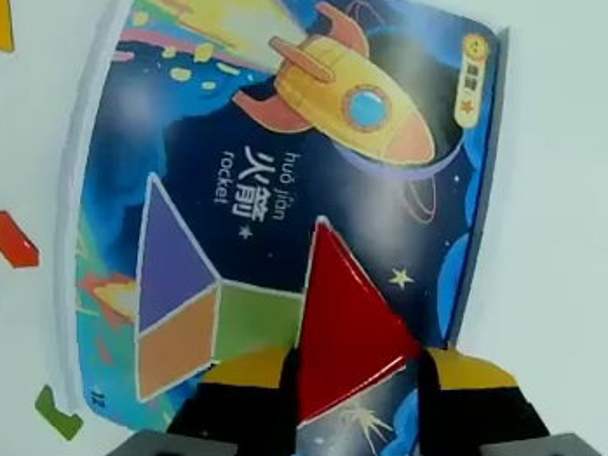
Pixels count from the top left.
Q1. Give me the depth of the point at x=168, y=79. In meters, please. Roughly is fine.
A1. 0.12 metres

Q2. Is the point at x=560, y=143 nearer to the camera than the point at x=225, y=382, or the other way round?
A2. the point at x=225, y=382

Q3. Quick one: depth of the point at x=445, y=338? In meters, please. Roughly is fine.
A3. 0.13 metres

